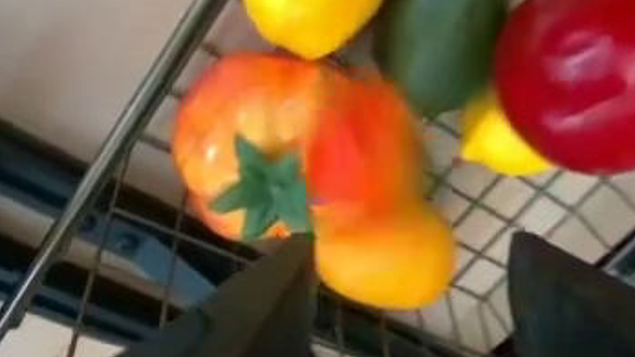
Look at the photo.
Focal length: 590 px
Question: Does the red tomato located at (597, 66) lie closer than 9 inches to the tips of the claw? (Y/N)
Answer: Y.

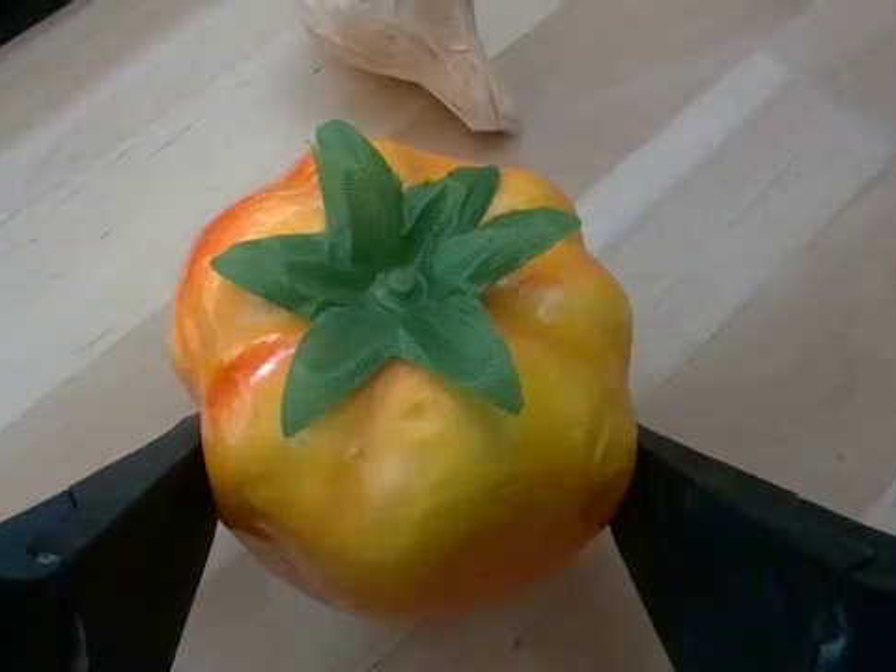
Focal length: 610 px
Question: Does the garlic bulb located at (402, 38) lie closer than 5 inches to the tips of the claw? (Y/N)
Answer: Y.

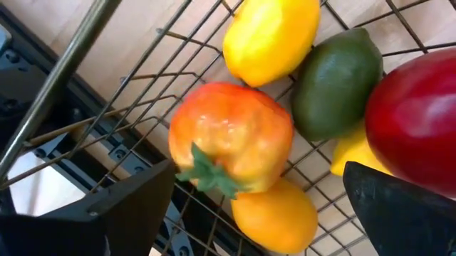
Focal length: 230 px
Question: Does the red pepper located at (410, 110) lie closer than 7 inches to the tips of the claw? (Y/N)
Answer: Y.

